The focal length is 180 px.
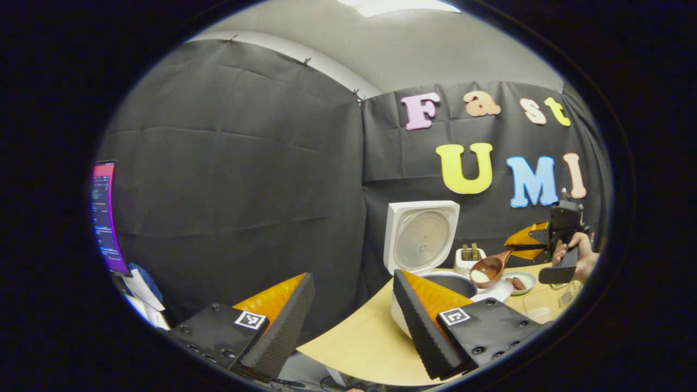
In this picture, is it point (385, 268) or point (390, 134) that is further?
point (390, 134)

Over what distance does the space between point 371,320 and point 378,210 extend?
32.20 inches

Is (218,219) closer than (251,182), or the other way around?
(218,219)

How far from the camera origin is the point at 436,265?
513mm

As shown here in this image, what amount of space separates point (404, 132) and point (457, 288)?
1126 mm

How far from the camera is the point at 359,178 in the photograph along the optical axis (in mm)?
1215

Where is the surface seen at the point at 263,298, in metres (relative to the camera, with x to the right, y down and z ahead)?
(-0.060, 0.080, 0.092)

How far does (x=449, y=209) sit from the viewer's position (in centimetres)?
47.2

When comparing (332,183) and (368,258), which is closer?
(332,183)

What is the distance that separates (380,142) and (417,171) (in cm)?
40.0

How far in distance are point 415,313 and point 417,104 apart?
1.413 m

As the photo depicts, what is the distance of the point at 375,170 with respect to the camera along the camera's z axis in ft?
3.981

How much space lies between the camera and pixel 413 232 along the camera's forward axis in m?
0.464

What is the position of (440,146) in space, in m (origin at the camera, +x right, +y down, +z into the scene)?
(0.583, -0.371, 0.959)

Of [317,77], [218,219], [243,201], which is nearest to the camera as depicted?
[218,219]

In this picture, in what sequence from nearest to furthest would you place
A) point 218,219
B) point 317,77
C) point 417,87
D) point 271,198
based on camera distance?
point 218,219 < point 271,198 < point 317,77 < point 417,87

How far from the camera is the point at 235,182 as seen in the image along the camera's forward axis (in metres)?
0.589

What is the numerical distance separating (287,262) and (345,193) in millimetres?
589

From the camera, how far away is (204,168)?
0.481m

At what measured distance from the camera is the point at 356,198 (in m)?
1.176

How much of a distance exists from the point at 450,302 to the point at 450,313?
0.018 meters

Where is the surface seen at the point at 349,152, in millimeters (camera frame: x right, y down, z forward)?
(2, -360, 1165)

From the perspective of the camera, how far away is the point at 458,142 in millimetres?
885
